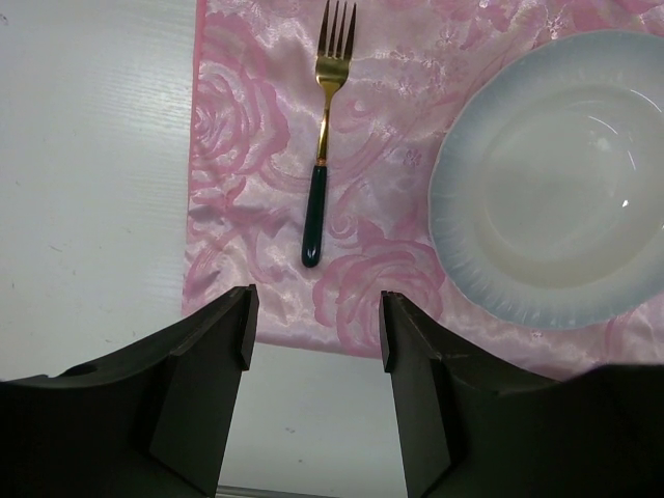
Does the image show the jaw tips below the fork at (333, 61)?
Yes.
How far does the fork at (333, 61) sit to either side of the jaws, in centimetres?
Close to 0.5 centimetres to the right.
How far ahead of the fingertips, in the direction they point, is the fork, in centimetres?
I'd say 20.1 centimetres.
